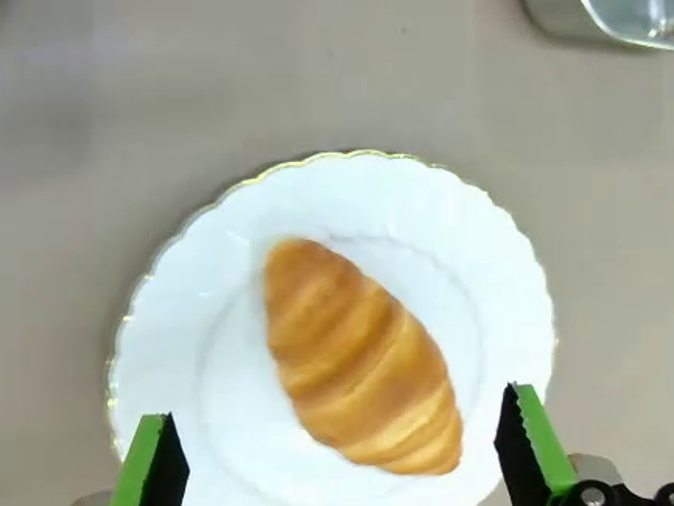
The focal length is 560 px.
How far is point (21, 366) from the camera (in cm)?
23.7
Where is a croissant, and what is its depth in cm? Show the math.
Location: (363, 374)
Opposite edges: (289, 395), (422, 328)
Apparent size = √((422 - 289)² + (395 - 328)²) = 149 px
Real size ≈ 6.4 cm
Distance from the camera = focal length × real size / apparent size = 560 × 6.4 / 149 = 24.1 cm
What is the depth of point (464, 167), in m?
0.263
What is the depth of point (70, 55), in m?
0.214
